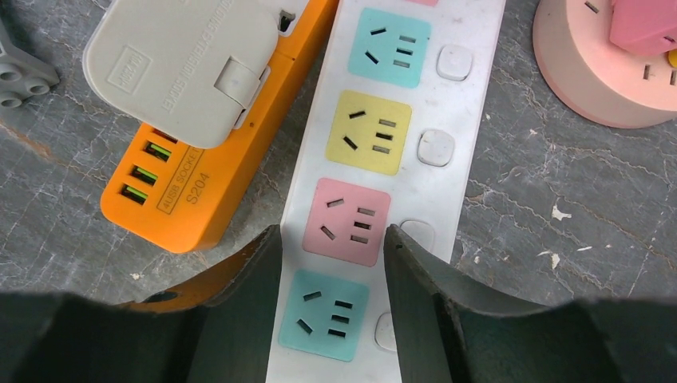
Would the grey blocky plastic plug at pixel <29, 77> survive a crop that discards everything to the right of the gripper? yes
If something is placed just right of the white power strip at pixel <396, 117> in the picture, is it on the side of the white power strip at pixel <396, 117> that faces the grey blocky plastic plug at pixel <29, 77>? no
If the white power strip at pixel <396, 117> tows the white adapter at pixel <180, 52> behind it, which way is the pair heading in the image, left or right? right
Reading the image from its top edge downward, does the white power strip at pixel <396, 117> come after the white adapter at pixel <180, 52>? yes
